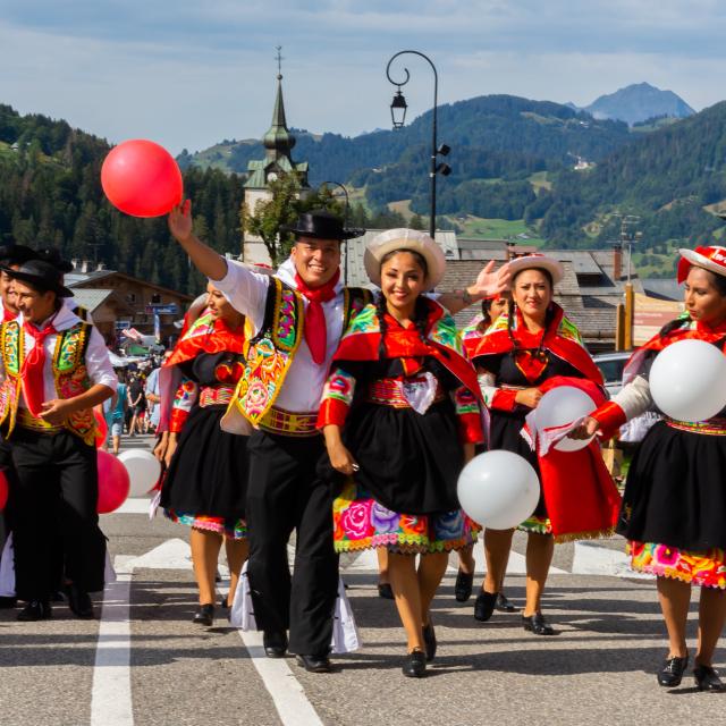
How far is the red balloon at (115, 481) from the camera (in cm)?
885.9
